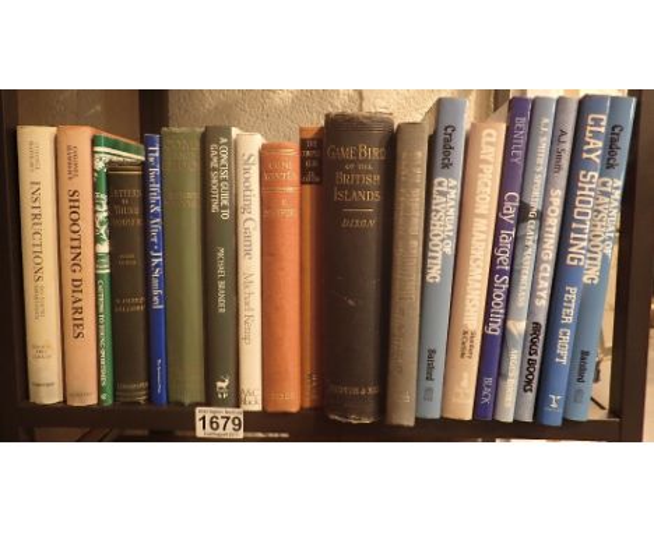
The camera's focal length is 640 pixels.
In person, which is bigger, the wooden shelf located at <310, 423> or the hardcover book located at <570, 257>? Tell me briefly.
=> Larger one: the wooden shelf.
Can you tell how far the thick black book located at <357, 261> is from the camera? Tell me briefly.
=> About 463mm from the camera.
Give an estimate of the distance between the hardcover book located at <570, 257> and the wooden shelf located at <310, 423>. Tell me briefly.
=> 231mm or so.
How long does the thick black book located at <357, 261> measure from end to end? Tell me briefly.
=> Around 225mm, longest side.
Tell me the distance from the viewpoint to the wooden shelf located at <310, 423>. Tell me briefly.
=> About 489mm from the camera.
